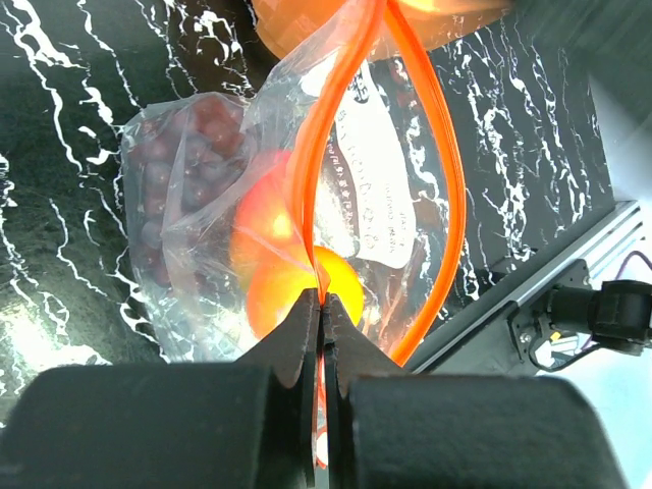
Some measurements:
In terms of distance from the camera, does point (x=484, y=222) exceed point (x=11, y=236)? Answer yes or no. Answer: yes
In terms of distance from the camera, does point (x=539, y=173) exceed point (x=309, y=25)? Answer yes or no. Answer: yes
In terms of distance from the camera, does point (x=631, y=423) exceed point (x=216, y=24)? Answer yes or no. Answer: yes
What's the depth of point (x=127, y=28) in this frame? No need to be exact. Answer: approximately 312 mm
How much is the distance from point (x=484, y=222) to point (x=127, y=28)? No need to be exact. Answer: approximately 443 mm
